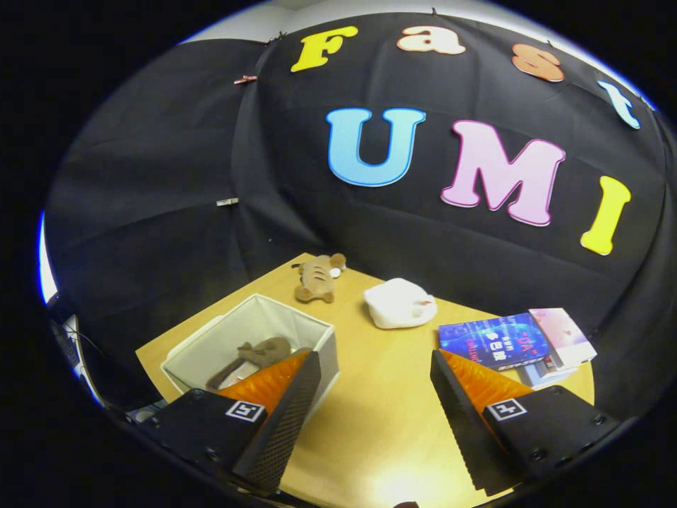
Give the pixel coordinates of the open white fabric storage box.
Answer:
(317, 339)

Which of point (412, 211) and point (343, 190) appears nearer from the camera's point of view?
point (412, 211)

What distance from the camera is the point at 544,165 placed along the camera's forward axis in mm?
426

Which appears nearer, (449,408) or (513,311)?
(449,408)

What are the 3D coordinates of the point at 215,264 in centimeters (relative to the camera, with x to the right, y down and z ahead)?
(-60.1, 4.9, 101.0)

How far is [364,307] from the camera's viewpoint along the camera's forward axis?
2.170ft

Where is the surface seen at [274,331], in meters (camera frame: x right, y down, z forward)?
(-0.148, 0.192, 0.477)

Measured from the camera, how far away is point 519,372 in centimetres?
36.0

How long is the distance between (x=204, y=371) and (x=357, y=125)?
912mm

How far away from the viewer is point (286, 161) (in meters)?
0.920

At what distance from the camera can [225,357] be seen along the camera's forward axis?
1.284 feet

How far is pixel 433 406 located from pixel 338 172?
86.0cm

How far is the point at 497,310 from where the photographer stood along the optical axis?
26.06 inches

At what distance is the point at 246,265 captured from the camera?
45.23 inches

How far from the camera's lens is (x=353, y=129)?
0.712 meters

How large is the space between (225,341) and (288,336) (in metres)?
0.138

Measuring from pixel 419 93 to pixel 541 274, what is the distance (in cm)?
80.3

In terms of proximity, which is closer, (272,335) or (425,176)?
(272,335)
